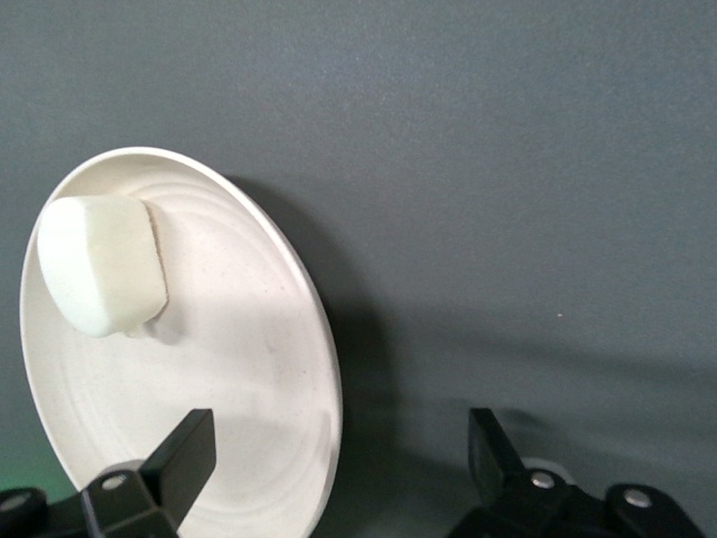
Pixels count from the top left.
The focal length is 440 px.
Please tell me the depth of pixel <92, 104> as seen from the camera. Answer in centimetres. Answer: 22.0 cm
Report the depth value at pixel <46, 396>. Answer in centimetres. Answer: 23.4 cm
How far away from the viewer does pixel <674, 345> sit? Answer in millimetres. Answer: 128 mm
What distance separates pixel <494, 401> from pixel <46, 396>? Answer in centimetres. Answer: 23.4 cm
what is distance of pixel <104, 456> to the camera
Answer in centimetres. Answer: 23.2 cm
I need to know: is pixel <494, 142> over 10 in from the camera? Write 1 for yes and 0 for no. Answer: 0
